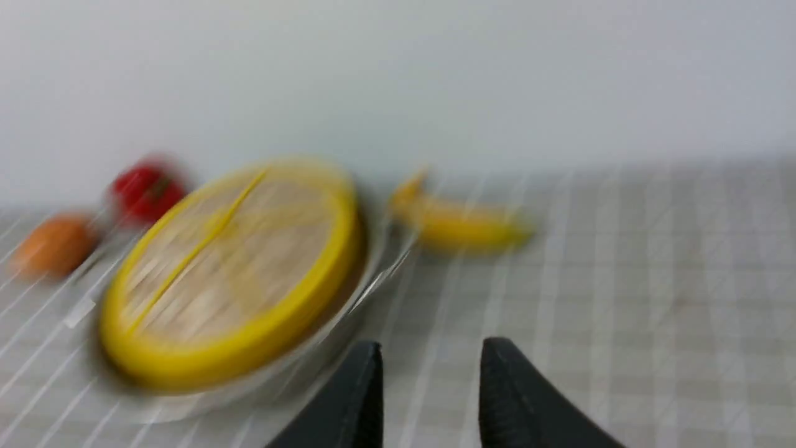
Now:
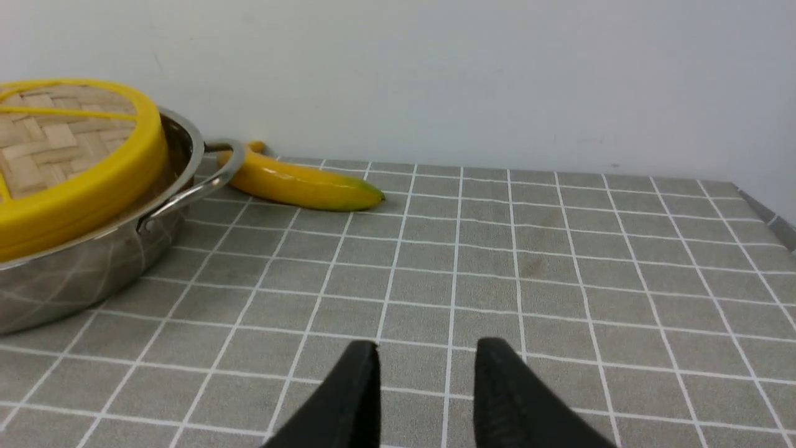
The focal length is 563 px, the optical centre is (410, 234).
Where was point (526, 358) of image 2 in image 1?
[678, 400]
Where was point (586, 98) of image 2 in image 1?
[721, 111]
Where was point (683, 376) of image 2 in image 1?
out of view
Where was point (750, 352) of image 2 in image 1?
out of view
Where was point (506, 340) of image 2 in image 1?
[658, 382]
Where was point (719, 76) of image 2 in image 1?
out of view
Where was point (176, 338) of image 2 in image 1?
hidden
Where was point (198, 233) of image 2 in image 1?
[381, 289]
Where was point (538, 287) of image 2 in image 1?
[685, 323]
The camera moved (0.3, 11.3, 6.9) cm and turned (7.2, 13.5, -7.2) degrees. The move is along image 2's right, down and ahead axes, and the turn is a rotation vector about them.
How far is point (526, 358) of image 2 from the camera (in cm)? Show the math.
Same point in image 1: (678, 400)
Lens distortion: small
With the camera's turn undone = (678, 400) rotated by (-7.2, -13.5, 7.2) degrees = (512, 488)
Parallax in y = 488 - 358 = 130 px
Pixels from centre = 488 - 234 = 254 px
Depth = (focal length * move down - pixels from centre * move ahead) / parallax = (563 * 11.3 - 254 * 6.9) / 130 = (6361.9 - 1752.6) / 130 = 4609.3 / 130 = 35.5 cm
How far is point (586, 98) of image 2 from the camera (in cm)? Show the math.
Same point in image 1: (721, 111)
Lens distortion: small
With the camera's turn undone = (721, 111) rotated by (-7.2, -13.5, 7.2) degrees = (569, 219)
Parallax in y = 219 - 98 = 121 px
Pixels from centre = 219 - 234 = -15 px
Depth = (focal length * move down - pixels from centre * move ahead) / parallax = (563 * 11.3 - (-15) * 6.9) / 121 = (6361.9 - (-103.5)) / 121 = 6465.4 / 121 = 53.4 cm
